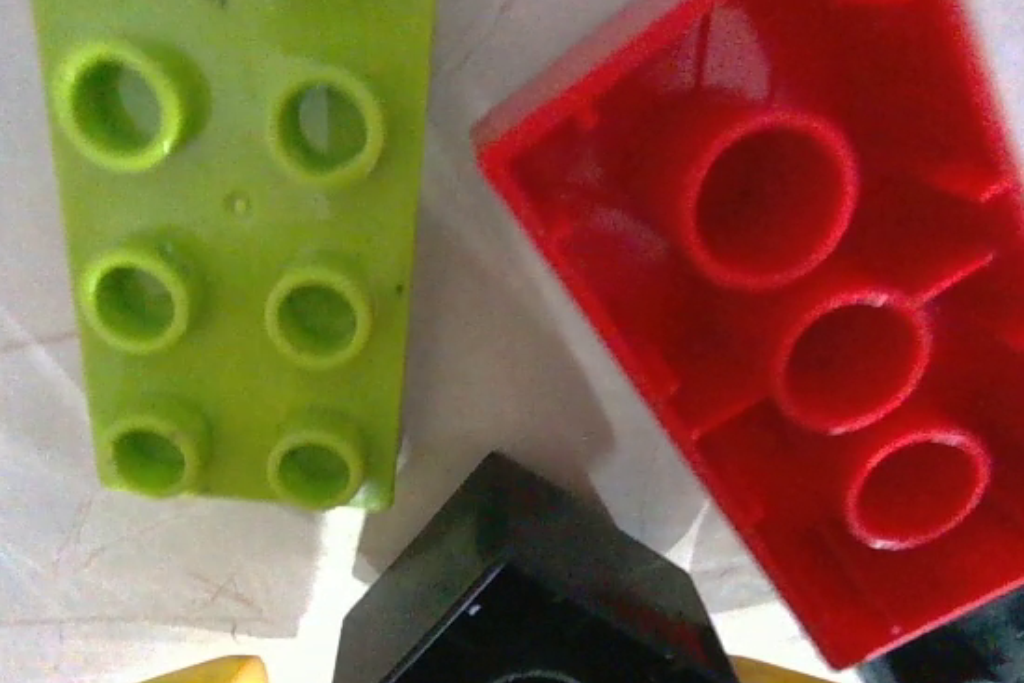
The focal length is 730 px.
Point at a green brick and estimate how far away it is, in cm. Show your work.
Position in the image: (233, 231)
Endpoints: (66, 240), (414, 240)
Size in pixels = 414 - 66 = 348 px
True size: about 3.1 cm
Distance = focal length * true size / size in pixels = 730 * 3.1 / 348 = 6.5 cm
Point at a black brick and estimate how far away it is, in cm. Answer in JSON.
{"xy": [531, 669], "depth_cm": 7.7}
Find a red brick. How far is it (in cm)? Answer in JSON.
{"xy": [801, 287], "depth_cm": 6.0}
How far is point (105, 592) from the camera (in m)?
0.097
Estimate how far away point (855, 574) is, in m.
0.076
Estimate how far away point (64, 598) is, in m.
0.097
